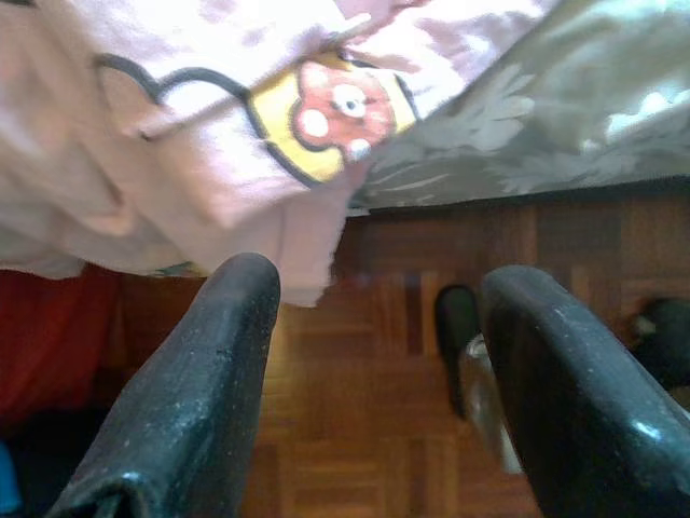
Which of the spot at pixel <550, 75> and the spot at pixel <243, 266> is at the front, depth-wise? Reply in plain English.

The spot at pixel <243, 266> is nearer.

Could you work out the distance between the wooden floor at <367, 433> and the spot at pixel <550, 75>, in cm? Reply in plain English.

I'd say 60.1 cm.

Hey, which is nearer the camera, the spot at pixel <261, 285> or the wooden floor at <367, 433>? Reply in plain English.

Pretty sure it's the spot at pixel <261, 285>.

